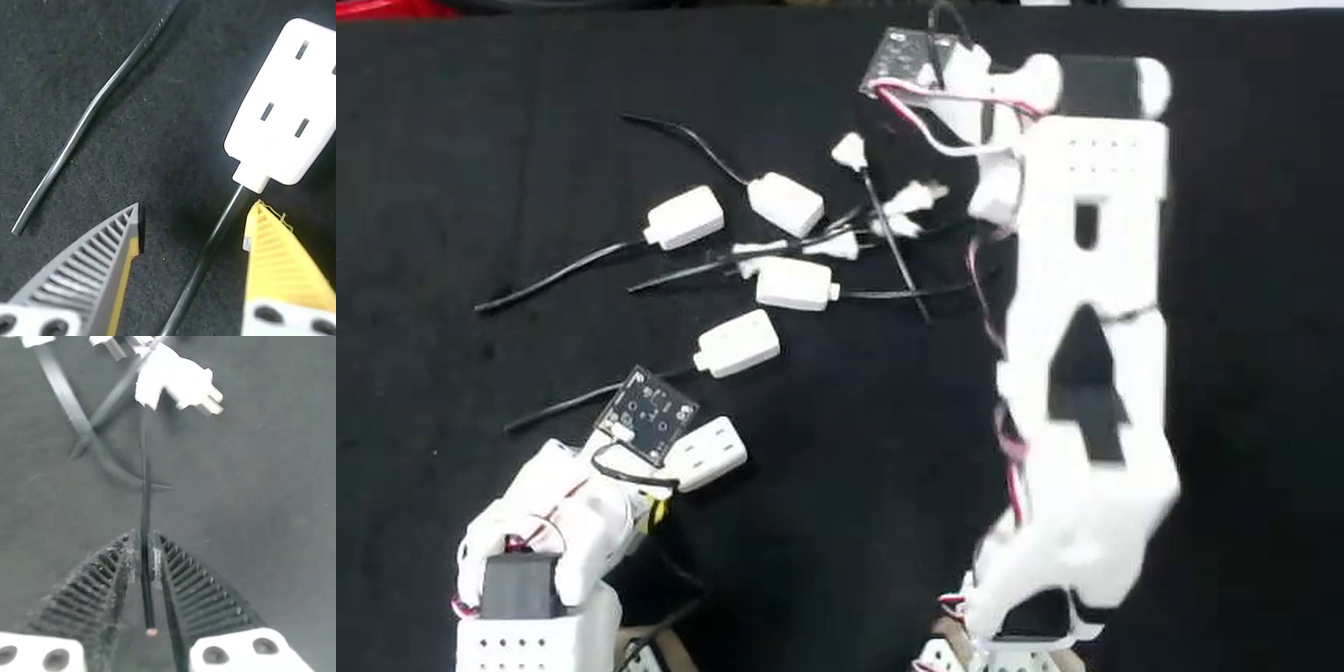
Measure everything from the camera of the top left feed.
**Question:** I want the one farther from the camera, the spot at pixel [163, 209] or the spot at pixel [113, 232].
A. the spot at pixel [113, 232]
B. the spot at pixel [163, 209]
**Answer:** B

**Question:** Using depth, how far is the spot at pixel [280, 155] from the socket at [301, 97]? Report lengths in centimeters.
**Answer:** 2.0 centimeters

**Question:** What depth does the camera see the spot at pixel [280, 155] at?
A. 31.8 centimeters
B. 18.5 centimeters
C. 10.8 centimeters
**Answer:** C

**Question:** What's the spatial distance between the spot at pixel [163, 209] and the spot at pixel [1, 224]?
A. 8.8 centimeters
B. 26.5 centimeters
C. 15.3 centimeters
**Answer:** A

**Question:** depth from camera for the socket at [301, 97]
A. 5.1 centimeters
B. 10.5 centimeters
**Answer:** B

